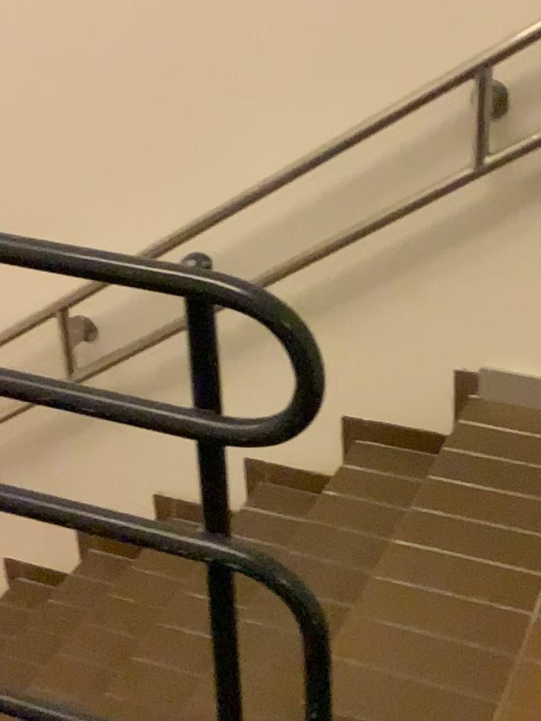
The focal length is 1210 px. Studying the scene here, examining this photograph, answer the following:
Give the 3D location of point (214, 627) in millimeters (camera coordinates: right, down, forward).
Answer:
(-73, 352, 1626)

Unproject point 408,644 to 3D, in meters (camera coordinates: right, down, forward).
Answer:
(0.23, 0.47, 2.03)

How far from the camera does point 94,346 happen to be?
2895 millimetres

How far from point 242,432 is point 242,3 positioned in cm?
135

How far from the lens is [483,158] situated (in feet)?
7.77

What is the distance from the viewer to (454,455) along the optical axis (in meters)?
2.52

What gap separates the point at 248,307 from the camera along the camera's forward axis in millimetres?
1199

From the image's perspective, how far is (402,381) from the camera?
2.72 m

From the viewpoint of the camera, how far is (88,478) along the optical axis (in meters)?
3.33

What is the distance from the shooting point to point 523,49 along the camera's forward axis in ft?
7.27

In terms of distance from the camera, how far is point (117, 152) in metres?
2.75

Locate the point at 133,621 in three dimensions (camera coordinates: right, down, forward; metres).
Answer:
(-0.32, 0.62, 2.95)

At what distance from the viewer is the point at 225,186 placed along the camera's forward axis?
270cm
